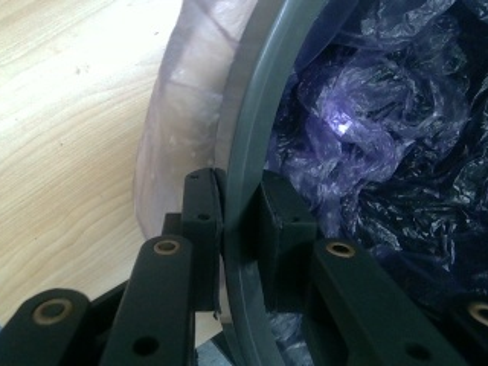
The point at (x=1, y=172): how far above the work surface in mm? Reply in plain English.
Relative to the work surface, the height of the point at (x=1, y=172) is 0 mm.

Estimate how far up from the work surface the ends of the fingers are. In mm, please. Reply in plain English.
The fingertips are 273 mm off the work surface.

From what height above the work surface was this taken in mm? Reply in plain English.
The camera is 379 mm above the work surface.

